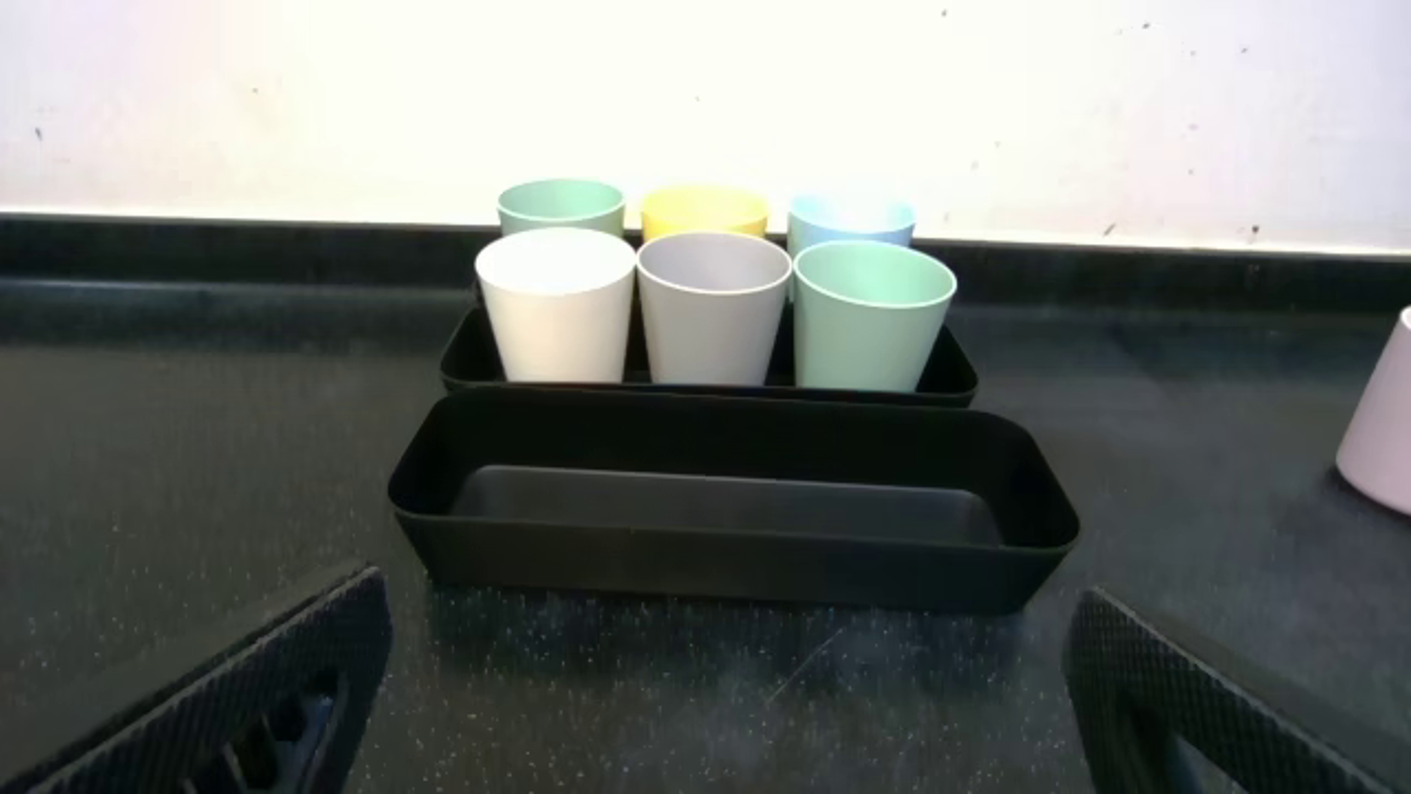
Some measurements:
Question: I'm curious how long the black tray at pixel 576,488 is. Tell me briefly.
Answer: 27.2 cm or so.

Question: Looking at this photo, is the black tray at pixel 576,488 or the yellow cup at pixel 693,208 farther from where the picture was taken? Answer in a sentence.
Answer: The more distant is the yellow cup.

